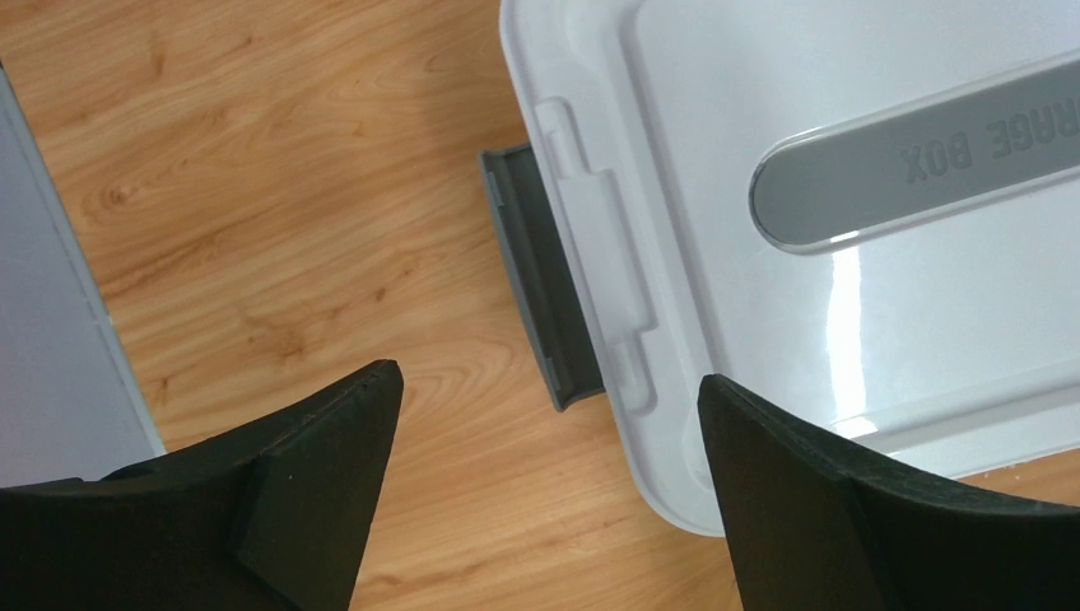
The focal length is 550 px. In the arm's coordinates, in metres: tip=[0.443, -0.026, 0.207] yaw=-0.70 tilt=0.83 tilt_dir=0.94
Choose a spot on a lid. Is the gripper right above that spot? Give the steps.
Lid: at (808, 155)
Where the gripper would land: (559, 355)
Error right in the picture: about 0.077 m
Error up in the picture: about 0.067 m
Picture right, in the arm's axes = (cos(yaw), sin(yaw)) = (cos(-0.70), sin(-0.70)) = (0.765, -0.644)
Picture up, in the arm's axes = (-sin(yaw), cos(yaw)) = (0.644, 0.765)
Move = error right * picture right + error up * picture up = 0.077 * (0.765, -0.644) + 0.067 * (0.644, 0.765) = (0.102, 0.002) m
Goal = tip + move = (0.443, -0.026) + (0.102, 0.002) = (0.545, -0.024) m
Length of the move = sqrt(0.102^2 + 0.002^2) = 0.102 m
Lined up (within 0.02 m)? 0.102 >= 0.02, so no
